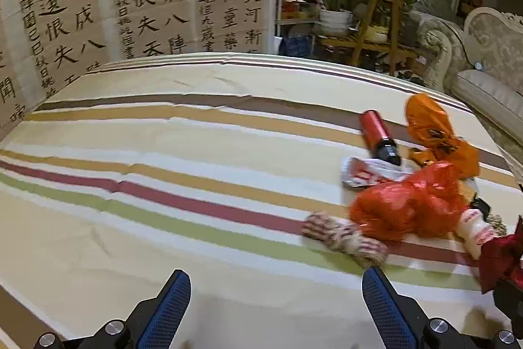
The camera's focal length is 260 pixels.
**Question:** If the red bottle at [378, 135] and the small white bottle at [476, 234] traded places in a tray, with the small white bottle at [476, 234] moving to where the red bottle at [378, 135] is, which way in the image would the small white bottle at [476, 234] move, left or right?
[A] right
[B] left
**Answer:** B

**Question:** Turning the picture 90 degrees clockwise into portrait, which half would hold the red-and-white wrapper, the top or bottom?
[A] top
[B] bottom
**Answer:** B

**Question:** Where should a robot be, left or right of the orange bag at [437, 133], to push it away from the side edge of the picture it's nearest?
[A] left
[B] right
**Answer:** B

**Question:** Where, right or left, would the red-and-white wrapper be in a left-right mirrored copy of the picture?
[A] left
[B] right
**Answer:** A

**Question:** If the checked cloth knot were pushed a little toward the right edge of the frame, would it get farther from the centre?
[A] yes
[B] no
**Answer:** A

**Question:** If I'm facing the camera, should I look to my right or left of the small white bottle at [476, 234] to find the checked cloth knot?
[A] right
[B] left
**Answer:** A

